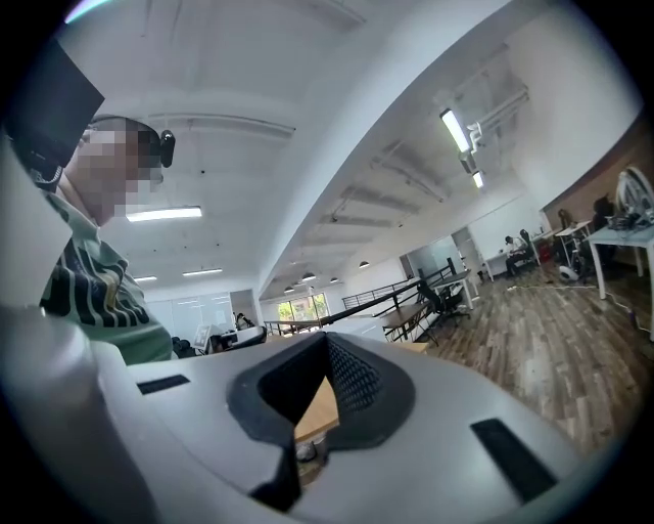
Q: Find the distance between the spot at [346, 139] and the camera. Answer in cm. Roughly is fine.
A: Around 100 centimeters.
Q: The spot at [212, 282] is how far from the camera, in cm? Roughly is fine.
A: The camera is 486 centimeters from the spot at [212, 282].
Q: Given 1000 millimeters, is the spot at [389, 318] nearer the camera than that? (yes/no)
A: No.
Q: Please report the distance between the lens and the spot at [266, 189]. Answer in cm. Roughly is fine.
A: 293 centimeters.
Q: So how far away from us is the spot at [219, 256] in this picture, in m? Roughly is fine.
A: Approximately 4.99 meters.
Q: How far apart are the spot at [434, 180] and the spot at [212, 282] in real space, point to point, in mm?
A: That's roughly 8047 millimeters.
